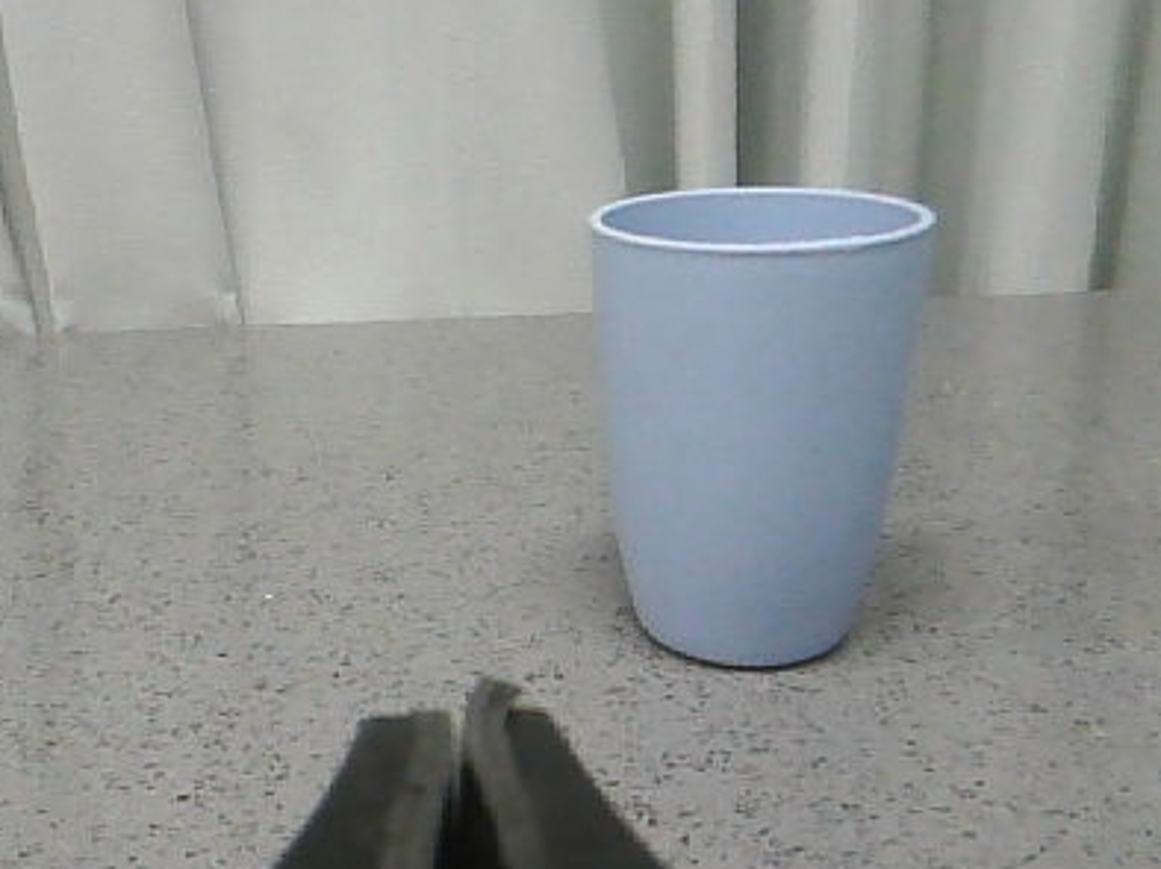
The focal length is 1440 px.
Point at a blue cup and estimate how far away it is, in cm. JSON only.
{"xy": [755, 307], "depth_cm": 30.5}
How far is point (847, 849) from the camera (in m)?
0.280
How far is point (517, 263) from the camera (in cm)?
68.7
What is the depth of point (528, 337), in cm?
65.6
